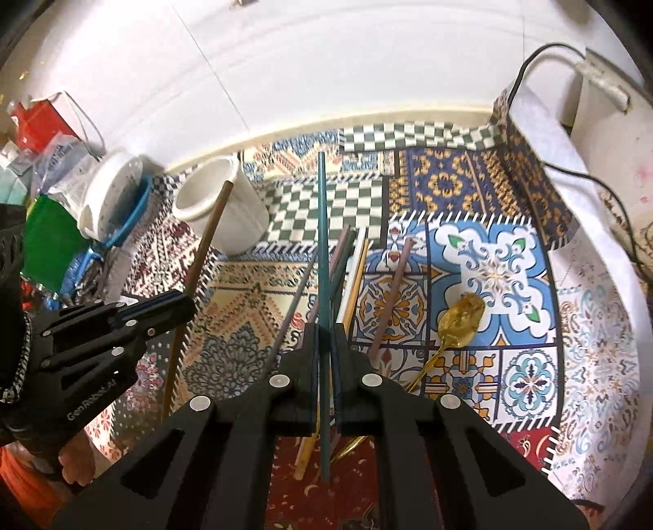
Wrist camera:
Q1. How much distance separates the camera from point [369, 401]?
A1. About 7.3 cm.

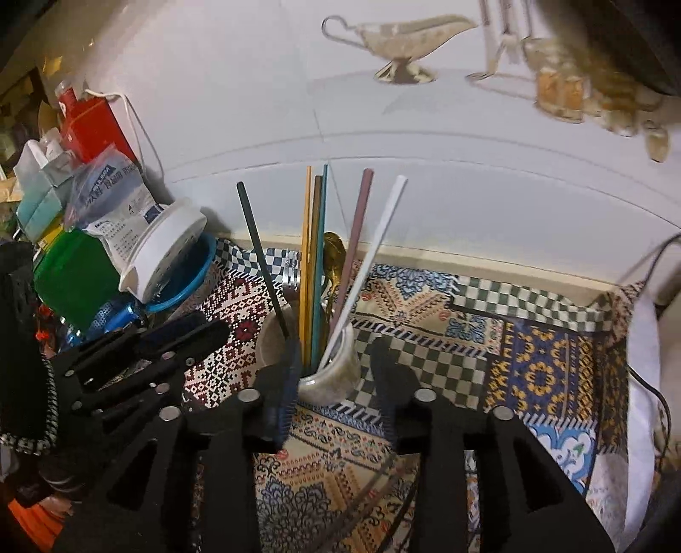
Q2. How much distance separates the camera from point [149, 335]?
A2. About 14.3 cm.

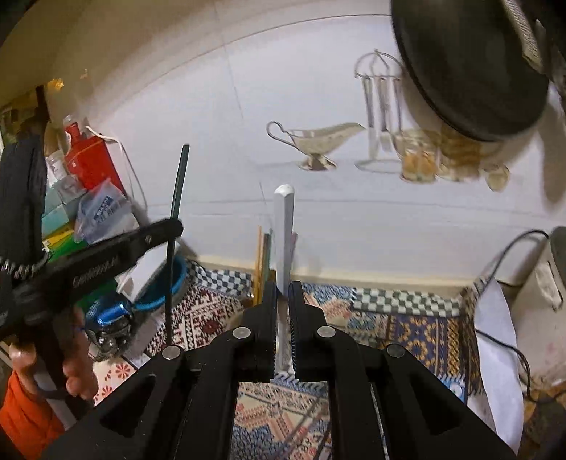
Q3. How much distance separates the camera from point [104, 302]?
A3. About 39.6 cm.

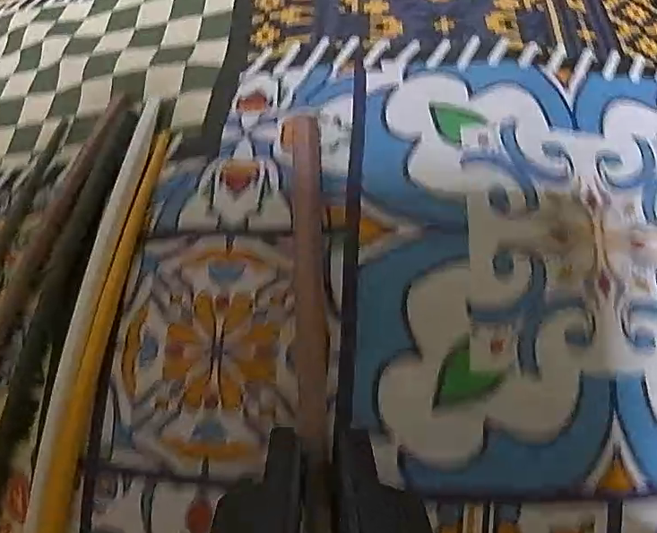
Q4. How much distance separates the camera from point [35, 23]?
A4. About 21.0 cm.

